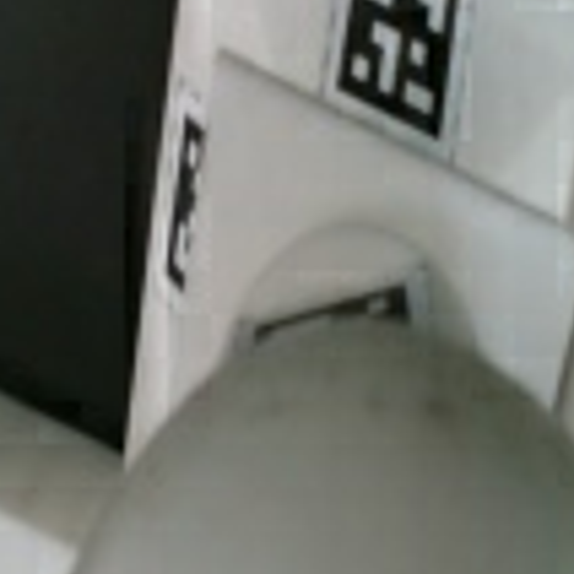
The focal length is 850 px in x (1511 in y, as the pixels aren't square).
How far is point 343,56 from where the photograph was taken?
0.533 feet

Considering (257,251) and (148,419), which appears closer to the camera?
(257,251)

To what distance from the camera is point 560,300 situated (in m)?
0.122

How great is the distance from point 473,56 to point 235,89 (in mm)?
60

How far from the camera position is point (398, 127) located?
0.160 metres

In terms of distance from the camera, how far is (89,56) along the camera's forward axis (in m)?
0.190

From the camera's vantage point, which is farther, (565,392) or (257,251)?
(565,392)

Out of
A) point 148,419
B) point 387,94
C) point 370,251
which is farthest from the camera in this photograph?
point 148,419

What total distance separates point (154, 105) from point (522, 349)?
96 mm

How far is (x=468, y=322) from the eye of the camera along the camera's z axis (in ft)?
0.403

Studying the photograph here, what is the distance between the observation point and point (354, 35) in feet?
0.536

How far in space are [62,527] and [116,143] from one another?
1.92 inches

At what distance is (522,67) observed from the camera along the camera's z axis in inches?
6.48

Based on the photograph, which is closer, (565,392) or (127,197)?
(565,392)

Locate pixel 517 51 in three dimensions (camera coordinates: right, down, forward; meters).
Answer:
(0.044, -0.025, 0.165)

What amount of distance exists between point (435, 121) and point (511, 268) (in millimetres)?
43

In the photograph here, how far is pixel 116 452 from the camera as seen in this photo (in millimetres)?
203

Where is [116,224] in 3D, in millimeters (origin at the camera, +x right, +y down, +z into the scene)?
(-38, -8, 195)

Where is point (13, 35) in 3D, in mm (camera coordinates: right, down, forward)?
(-59, -31, 191)

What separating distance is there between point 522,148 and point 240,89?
6.5cm

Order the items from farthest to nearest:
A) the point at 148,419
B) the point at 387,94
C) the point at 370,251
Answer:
the point at 148,419 > the point at 387,94 > the point at 370,251

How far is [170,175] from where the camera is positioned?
0.589 feet
